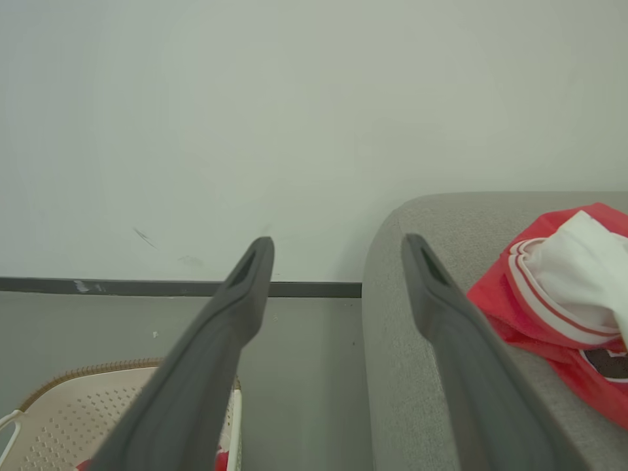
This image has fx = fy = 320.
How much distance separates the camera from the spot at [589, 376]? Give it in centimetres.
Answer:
About 18.3 centimetres from the camera.
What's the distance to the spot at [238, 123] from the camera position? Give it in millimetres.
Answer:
Approximately 515 millimetres.
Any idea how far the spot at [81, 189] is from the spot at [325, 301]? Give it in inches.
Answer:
approx 21.0 inches
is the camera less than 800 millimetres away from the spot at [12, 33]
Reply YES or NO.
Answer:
YES
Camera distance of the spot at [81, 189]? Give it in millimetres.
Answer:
The depth is 609 millimetres.
